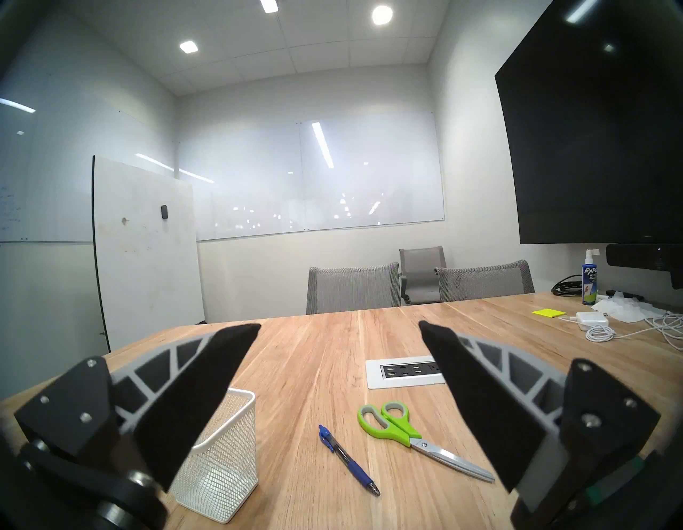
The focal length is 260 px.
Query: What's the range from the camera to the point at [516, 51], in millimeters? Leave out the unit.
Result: 993
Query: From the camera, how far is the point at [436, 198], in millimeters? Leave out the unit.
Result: 2685
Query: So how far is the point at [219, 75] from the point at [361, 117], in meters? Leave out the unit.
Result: 1.662
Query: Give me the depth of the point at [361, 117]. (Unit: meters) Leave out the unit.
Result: 2.727
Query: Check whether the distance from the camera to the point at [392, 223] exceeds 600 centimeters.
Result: no
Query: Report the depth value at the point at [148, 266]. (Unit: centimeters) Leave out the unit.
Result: 201.6
